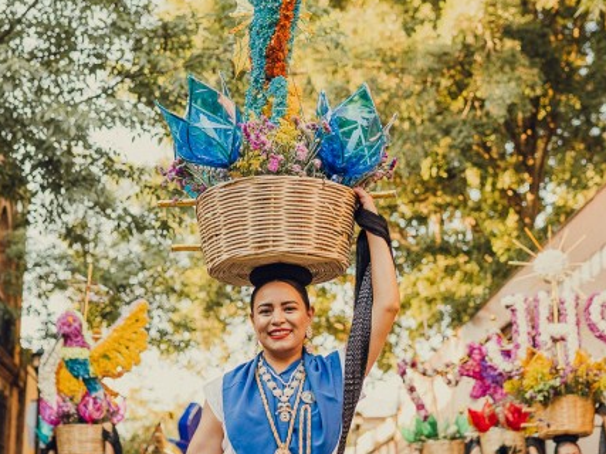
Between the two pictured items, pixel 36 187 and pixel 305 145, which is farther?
pixel 36 187

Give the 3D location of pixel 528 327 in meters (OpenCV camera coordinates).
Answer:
(1.94, 0.86, 11.14)

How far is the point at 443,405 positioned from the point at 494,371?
21.3 meters

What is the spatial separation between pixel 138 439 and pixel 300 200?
5252 cm

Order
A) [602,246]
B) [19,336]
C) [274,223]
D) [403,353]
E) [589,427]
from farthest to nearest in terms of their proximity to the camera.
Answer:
[19,336] > [403,353] > [602,246] > [589,427] > [274,223]

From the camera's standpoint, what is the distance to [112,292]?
20633 millimetres

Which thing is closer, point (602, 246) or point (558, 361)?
point (558, 361)

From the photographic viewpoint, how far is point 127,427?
2268 inches

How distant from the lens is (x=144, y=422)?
56.2 metres

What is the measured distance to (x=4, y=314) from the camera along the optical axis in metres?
30.4

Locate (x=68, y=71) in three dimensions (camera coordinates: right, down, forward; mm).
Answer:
(-2658, -1763, 14660)

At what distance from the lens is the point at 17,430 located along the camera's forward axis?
3579cm

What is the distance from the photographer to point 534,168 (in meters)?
24.1

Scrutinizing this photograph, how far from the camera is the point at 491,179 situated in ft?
79.0

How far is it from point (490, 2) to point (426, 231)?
544 centimetres

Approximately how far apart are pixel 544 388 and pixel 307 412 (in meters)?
6.15

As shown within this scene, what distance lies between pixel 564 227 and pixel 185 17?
8.60 m

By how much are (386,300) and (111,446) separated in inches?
274

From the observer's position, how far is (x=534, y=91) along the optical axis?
21903mm

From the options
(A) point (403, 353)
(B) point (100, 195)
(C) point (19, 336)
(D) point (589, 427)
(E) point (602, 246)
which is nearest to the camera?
(D) point (589, 427)

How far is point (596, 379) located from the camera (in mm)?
10146

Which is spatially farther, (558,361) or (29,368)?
(29,368)

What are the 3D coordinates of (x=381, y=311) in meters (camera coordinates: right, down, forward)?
(0.27, 0.29, 4.45)
